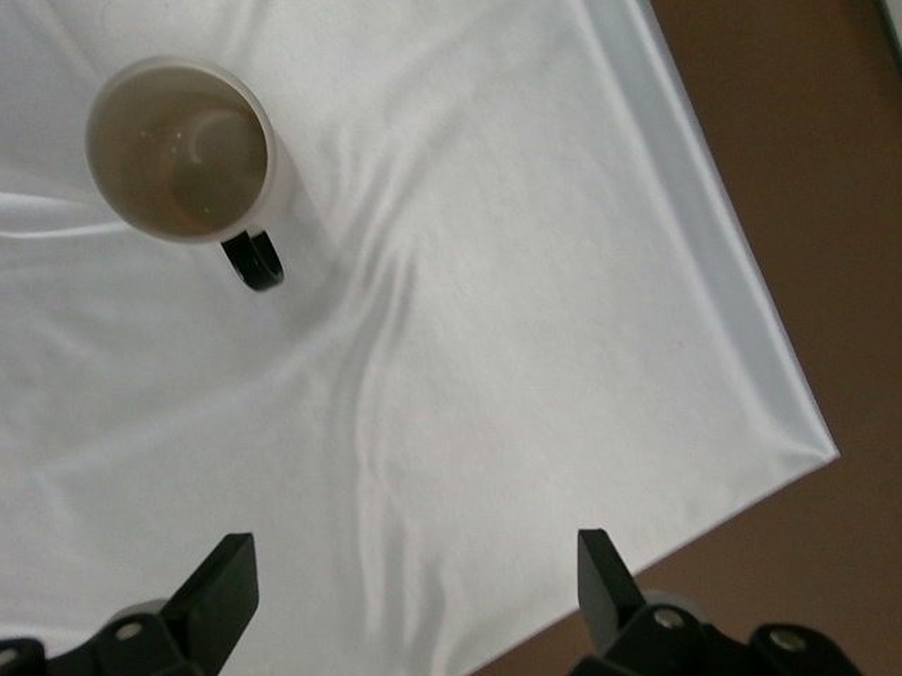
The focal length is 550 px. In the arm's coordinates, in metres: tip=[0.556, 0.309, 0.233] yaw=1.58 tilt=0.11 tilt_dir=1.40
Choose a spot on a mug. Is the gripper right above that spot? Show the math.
Mug: at (189, 161)
Where the gripper would land: (399, 379)
Error right in the picture: about -0.133 m
Error up in the picture: about 0.151 m
Picture right, in the arm's axes = (cos(yaw), sin(yaw)) = (cos(1.58), sin(1.58)) = (-0.009, 1.000)
Picture up, in the arm's axes = (-sin(yaw), cos(yaw)) = (-1.000, -0.009)
Move = error right * picture right + error up * picture up = -0.133 * (-0.009, 1.000) + 0.151 * (-1.000, -0.009) = (-0.150, -0.134) m
Goal = tip + move = (0.556, 0.309) + (-0.150, -0.134) = (0.406, 0.175) m
Distance to move = sqrt((-0.150)^2 + (-0.134)^2) = 0.201 m
Lined up (within 0.02 m)? 0.201 >= 0.02, so no
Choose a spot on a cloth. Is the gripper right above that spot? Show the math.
Cloth: at (517, 344)
Where the gripper would land: (399, 379)
Error right in the picture: about 0.087 m
Error up in the picture: about 0.022 m
Picture right, in the arm's axes = (cos(yaw), sin(yaw)) = (cos(1.58), sin(1.58)) = (-0.009, 1.000)
Picture up, in the arm's axes = (-sin(yaw), cos(yaw)) = (-1.000, -0.009)
Move = error right * picture right + error up * picture up = 0.087 * (-0.009, 1.000) + 0.022 * (-1.000, -0.009) = (-0.023, 0.087) m
Goal = tip + move = (0.556, 0.309) + (-0.023, 0.087) = (0.533, 0.396) m
Distance to move = sqrt((-0.023)^2 + 0.087^2) = 0.090 m
Lined up (within 0.02 m)? 0.090 >= 0.02, so no
